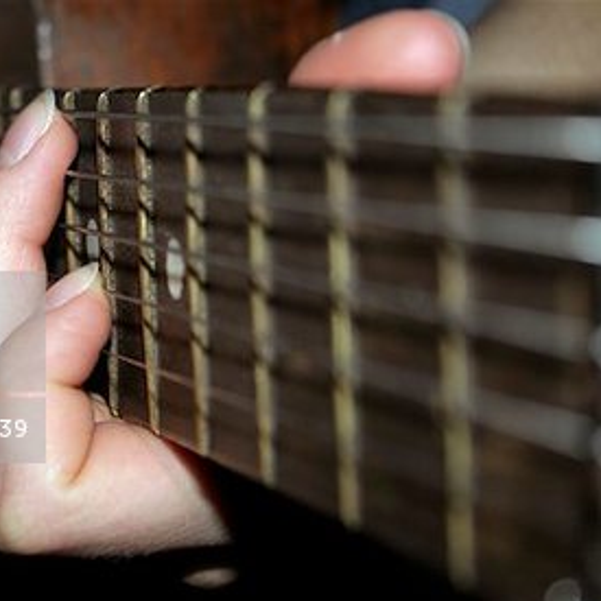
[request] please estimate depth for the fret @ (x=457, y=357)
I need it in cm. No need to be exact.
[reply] 24 cm
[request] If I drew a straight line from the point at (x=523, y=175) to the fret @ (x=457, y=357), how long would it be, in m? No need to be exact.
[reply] 0.02 m
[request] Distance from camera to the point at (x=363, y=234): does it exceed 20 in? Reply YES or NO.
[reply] NO
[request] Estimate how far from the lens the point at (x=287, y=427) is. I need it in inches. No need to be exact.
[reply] 10 in
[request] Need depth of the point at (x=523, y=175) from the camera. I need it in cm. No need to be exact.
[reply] 23 cm
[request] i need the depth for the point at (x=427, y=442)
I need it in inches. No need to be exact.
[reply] 10 in
